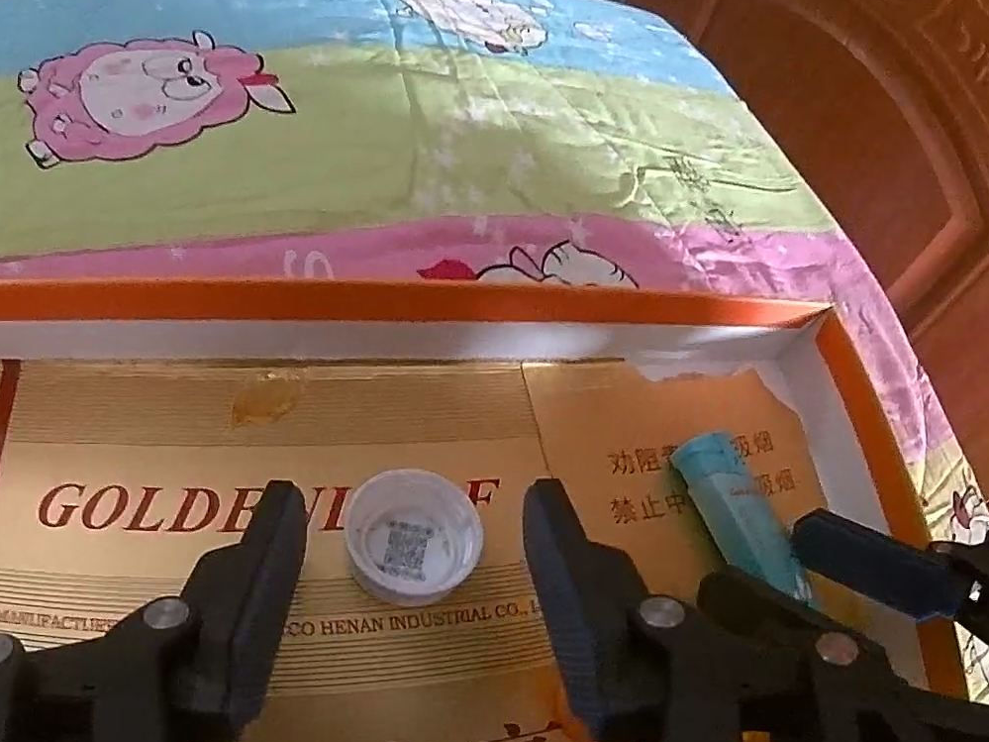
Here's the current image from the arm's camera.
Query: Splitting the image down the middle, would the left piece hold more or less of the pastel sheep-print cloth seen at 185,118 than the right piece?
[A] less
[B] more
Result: [B]
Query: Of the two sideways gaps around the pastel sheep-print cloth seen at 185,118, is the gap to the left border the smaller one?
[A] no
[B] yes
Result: [B]
